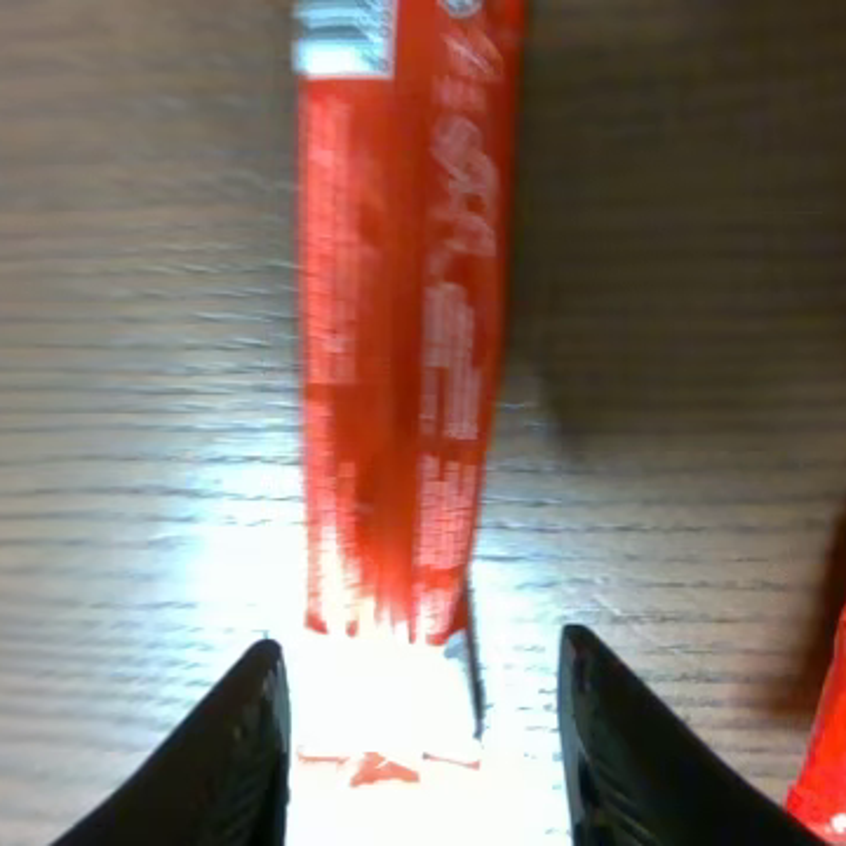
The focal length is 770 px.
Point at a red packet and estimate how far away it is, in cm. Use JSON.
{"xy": [407, 62], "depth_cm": 10.0}
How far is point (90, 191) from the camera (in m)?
0.12
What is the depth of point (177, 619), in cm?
13.8
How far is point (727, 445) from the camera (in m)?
0.12
